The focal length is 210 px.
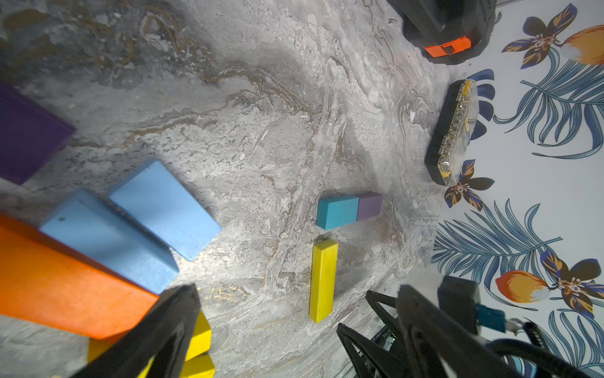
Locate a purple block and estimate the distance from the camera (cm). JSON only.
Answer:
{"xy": [370, 205], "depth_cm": 28.3}

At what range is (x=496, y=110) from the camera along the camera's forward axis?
1.810ft

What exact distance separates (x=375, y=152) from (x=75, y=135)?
11.60 inches

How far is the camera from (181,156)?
0.137 m

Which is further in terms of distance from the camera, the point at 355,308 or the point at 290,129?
the point at 355,308

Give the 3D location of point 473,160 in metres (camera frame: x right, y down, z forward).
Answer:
(0.489, -0.048, 0.584)

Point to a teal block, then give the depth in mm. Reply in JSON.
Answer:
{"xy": [336, 213], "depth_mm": 236}

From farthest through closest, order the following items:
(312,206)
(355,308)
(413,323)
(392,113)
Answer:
(355,308), (392,113), (312,206), (413,323)

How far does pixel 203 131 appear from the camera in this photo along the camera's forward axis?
0.472ft

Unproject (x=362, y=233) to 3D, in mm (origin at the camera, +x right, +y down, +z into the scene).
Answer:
(97, 75, 312)

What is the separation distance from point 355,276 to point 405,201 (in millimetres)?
173

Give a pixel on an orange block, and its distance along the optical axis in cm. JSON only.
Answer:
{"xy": [66, 277], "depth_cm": 10.0}

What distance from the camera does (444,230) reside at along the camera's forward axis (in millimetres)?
631

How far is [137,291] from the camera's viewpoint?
12.0cm

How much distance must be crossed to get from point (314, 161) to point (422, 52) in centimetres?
27.9

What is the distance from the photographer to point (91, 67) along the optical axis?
104 millimetres

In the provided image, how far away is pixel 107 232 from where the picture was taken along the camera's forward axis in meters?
0.097

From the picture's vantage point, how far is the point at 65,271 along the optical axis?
3.93 inches

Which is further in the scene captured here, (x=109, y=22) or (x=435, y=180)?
(x=435, y=180)
